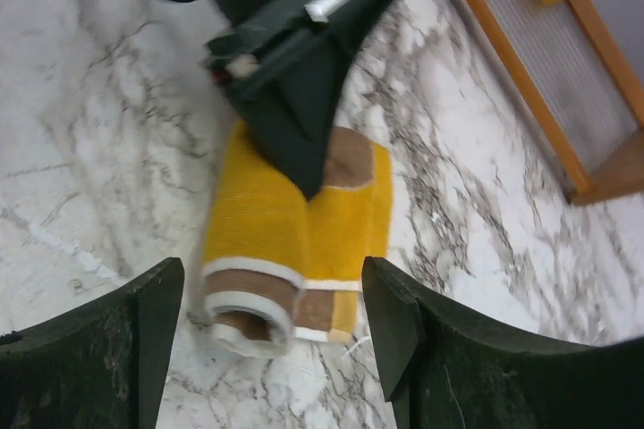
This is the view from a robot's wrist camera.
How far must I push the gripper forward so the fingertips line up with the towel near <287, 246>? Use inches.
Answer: The towel near <287, 246> is 1.3 inches ahead.
